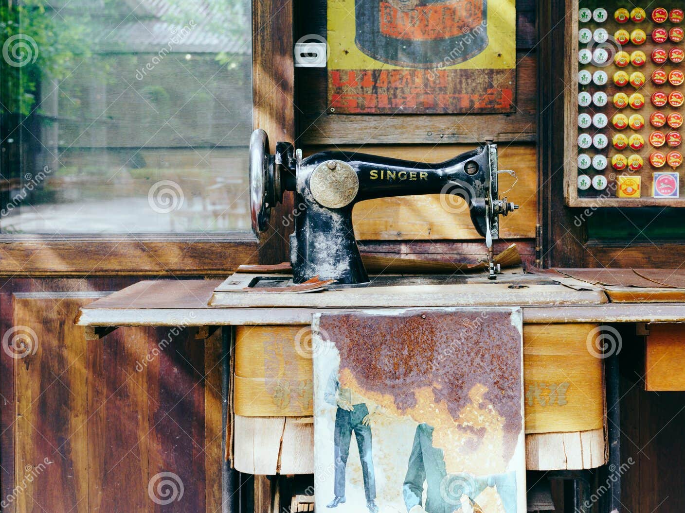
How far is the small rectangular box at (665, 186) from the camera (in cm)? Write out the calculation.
Opposite edges: (652, 185), (679, 185)
Real size ≈ 8.8 cm
Size in pixels = 679 − 652 = 27 px
Focal length ≈ 640 px
Distance from the camera = focal length × real size ÷ size in pixels = 640 × 8.8 ÷ 27 = 208.6 cm
